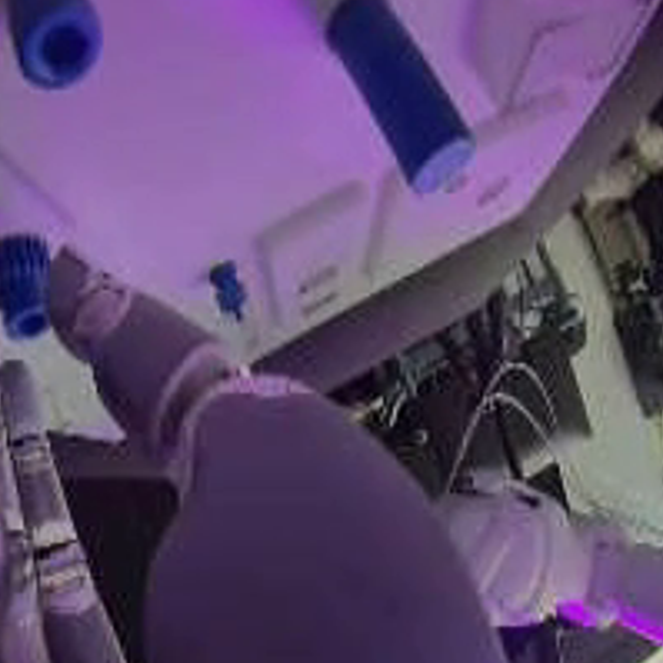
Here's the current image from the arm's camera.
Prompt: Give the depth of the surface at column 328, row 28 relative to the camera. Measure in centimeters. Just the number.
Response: 11.0

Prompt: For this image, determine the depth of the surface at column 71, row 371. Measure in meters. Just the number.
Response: 0.192

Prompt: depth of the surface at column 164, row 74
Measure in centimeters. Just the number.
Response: 9.6

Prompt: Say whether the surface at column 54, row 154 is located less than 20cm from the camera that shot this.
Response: Yes.

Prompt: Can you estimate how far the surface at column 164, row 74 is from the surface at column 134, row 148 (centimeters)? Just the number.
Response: 2.1

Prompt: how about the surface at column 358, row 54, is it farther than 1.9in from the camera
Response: Yes.

